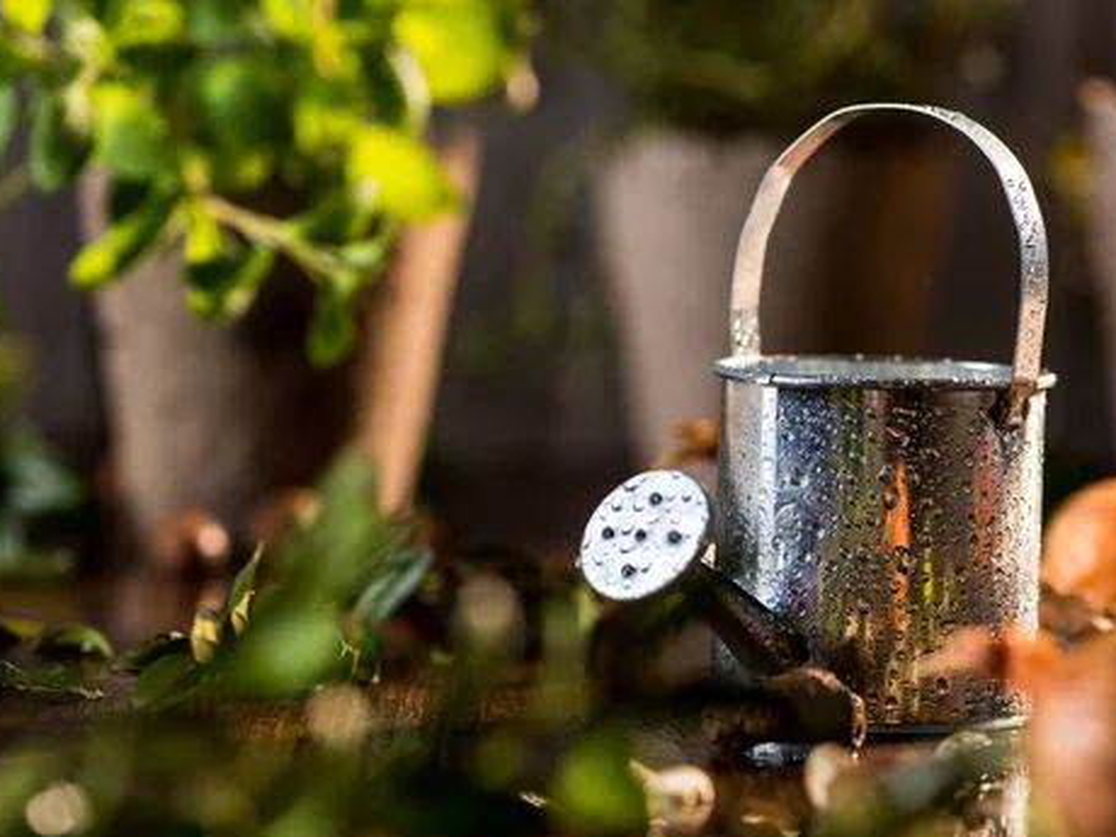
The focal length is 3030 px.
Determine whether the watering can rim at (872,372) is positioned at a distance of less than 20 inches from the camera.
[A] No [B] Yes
[A]
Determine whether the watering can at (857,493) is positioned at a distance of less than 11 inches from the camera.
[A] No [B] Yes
[A]
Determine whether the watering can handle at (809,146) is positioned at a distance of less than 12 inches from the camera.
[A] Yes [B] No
[B]
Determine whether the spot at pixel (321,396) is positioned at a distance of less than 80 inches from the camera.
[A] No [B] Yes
[B]
